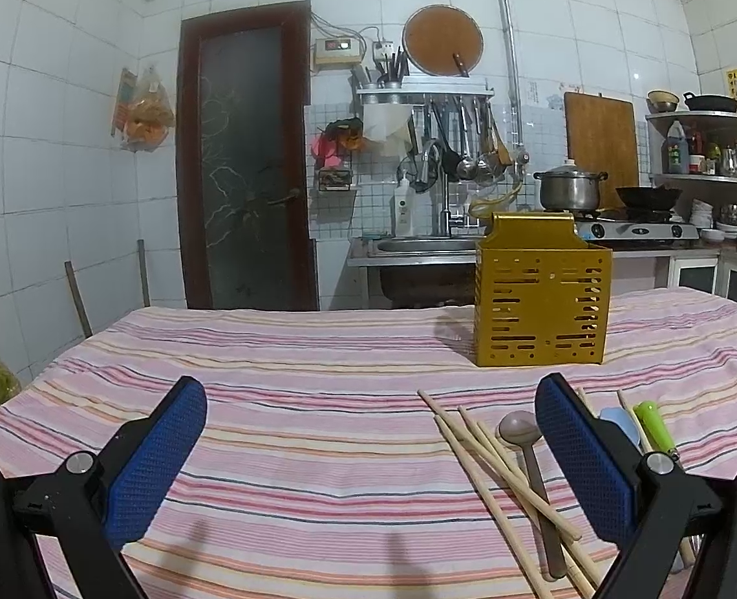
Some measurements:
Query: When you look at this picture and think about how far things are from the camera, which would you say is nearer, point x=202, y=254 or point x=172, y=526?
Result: point x=172, y=526
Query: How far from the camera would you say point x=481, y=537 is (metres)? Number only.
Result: 0.19
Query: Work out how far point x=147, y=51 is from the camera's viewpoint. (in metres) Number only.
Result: 1.49
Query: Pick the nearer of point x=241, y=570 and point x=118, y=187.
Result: point x=241, y=570
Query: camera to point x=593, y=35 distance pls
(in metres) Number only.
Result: 1.47
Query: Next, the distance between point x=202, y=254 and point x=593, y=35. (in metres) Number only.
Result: 2.26
